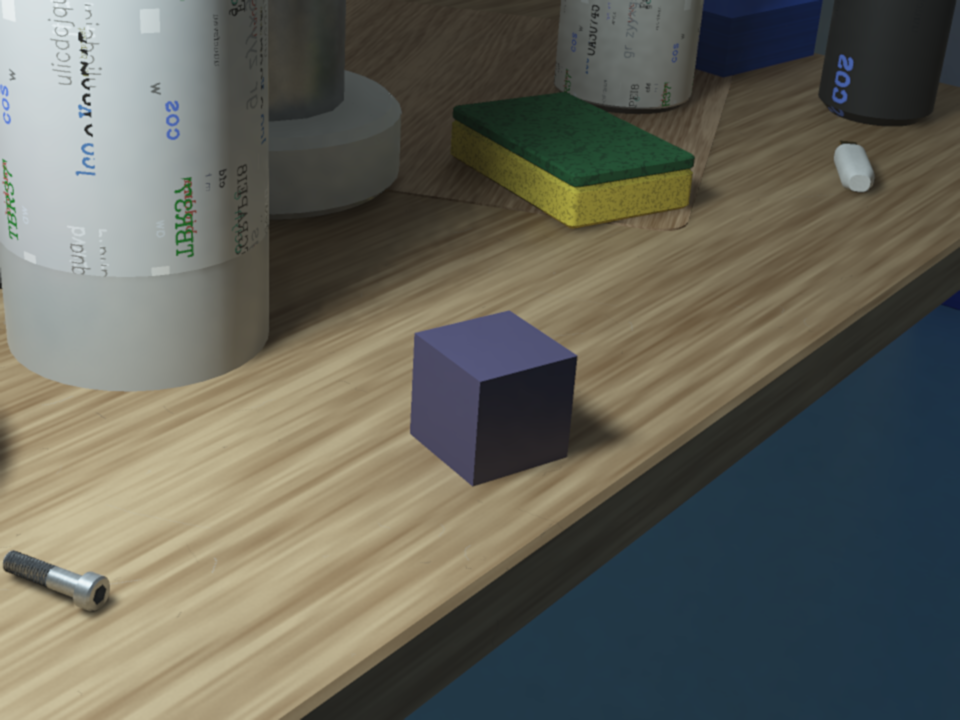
Question: Estimate how far from the lens the bolt at (60,579) is. Answer in inches.
Answer: 14.3 inches

Question: Could you estimate how far the sponge at (572,158) is from the camera? Answer in inches.
Answer: 24.1 inches

Question: Estimate the true distance between the bolt at (60,579) and the plug at (853,167). Answer in inches.
Answer: 17.2 inches

Question: From where the camera sits, does the block at (755,34) lie nearer than the surface at (355,188)? Write 1 for yes and 0 for no.
Answer: 0

Question: Quick one: depth of the surface at (535,331)? Answer in inches.
Answer: 17.3 inches

